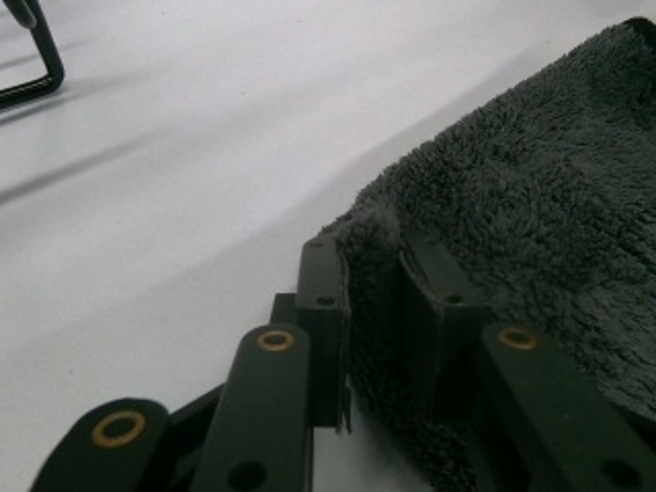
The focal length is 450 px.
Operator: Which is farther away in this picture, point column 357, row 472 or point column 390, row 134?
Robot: point column 390, row 134
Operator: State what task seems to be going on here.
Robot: The gripper seems to be grasping the edge of a fuzzy dark grey cloth, perhaps to move or fold it.
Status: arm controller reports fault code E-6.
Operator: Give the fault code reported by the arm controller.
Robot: The arm controller reports fault code E-6.
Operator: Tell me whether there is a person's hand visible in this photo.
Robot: No, there is no person's hand visible.
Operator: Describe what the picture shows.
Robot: A black two-fingered gripper is positioned around the edge of a fuzzy dark grey cloth on a white surface, with part of a black frame-like object in the top left corner.
